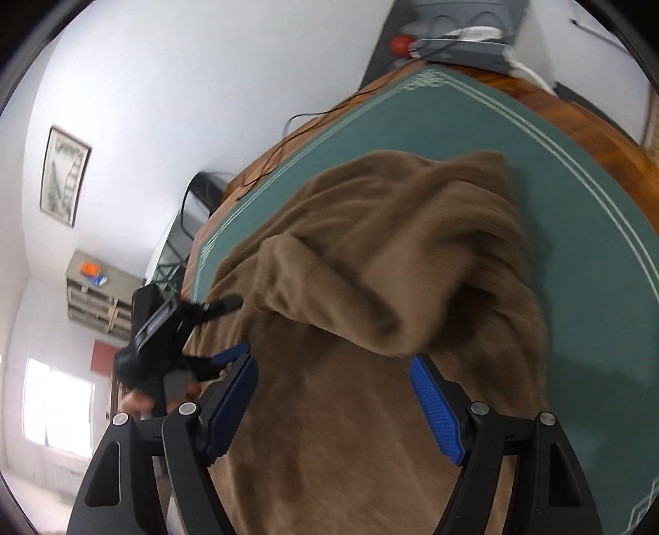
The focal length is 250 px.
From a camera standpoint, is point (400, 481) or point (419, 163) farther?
point (419, 163)

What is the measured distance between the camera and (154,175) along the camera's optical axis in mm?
1708

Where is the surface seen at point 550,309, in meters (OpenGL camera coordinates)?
(0.162, -0.017, -0.137)

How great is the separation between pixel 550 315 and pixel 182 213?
8.469 feet

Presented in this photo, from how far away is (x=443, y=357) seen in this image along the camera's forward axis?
0.172 m

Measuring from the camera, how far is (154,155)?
1.553 metres

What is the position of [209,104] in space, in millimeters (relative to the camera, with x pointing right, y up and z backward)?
(-926, 1371, -1362)

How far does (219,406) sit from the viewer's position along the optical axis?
0.245 ft

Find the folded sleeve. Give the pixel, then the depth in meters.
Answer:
(371, 268), 0.236 meters

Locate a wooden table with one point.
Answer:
(585,119)

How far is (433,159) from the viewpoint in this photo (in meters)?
0.258

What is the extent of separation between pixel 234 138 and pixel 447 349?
2.111 m

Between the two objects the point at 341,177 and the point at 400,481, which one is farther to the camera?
the point at 341,177

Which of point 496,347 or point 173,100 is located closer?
point 496,347

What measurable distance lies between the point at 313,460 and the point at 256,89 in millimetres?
2057

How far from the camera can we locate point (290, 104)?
152.5cm

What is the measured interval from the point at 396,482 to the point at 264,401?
18.0 centimetres

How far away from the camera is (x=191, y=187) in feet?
6.050

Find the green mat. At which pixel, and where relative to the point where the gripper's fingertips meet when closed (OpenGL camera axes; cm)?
[536, 173], offset (19.7, 14.8, -4.0)

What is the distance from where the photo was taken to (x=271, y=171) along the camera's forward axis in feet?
1.849
